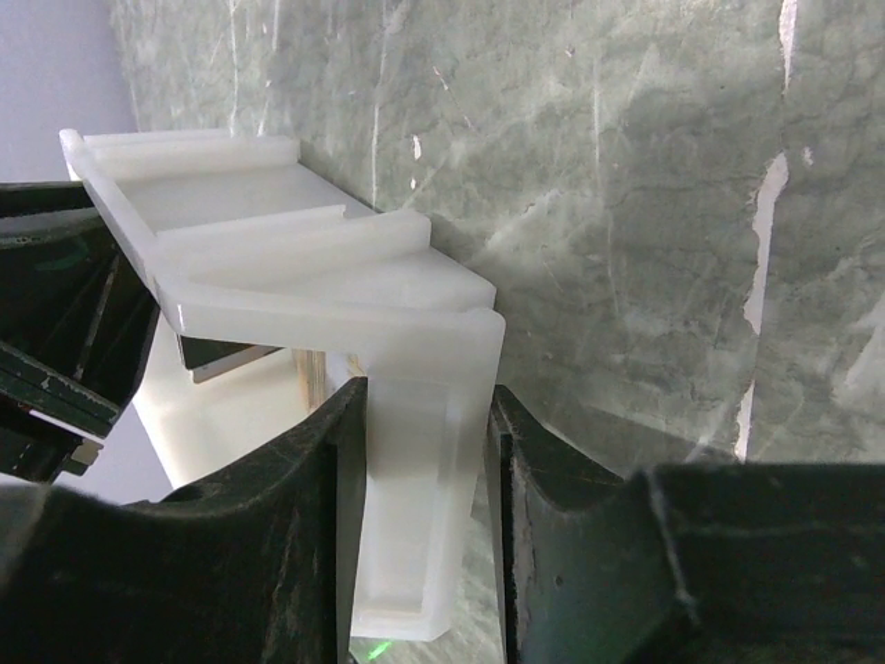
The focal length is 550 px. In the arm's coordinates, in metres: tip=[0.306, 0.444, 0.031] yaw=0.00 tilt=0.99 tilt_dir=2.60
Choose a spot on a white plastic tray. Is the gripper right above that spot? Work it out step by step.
White plastic tray: at (250, 249)
Spot straight below the gripper: (496, 368)
Gap right in the image ≈ -0.029 m
Gap up in the image ≈ 0.039 m
Image right, in the arm's axes = (cos(yaw), sin(yaw)) = (cos(0.00), sin(0.00)) = (1.000, 0.000)
Image up, in the arm's axes = (-sin(yaw), cos(yaw)) = (0.000, 1.000)
Move = gap right × image right + gap up × image up = -0.029 × (1.000, 0.000) + 0.039 × (0.000, 1.000) = (-0.029, 0.039) m
New position = tip + move = (0.306, 0.444) + (-0.029, 0.039) = (0.277, 0.483) m
Distance to move = √((-0.029)² + 0.039²) = 0.049 m
Lined up (within 0.02 m)? 0.049 ≥ 0.02, so no
